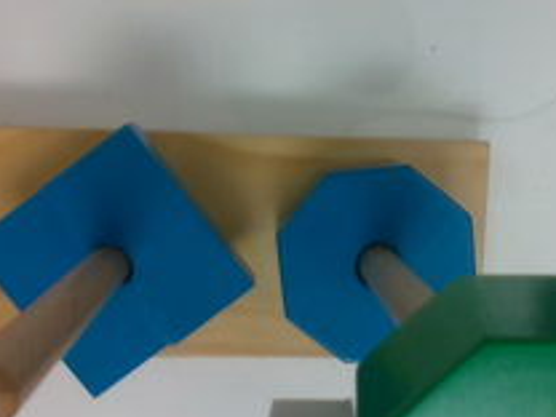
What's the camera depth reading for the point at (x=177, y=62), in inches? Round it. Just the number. 13
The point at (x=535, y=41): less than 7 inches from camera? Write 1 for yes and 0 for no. 0
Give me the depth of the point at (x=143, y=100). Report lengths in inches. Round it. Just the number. 13
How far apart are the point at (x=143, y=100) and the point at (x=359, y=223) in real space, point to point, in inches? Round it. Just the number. 4
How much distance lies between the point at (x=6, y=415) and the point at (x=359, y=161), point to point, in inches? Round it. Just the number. 7
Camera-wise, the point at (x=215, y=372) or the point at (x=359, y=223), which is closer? point at (x=359, y=223)
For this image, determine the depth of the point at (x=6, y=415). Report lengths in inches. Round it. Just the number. 6
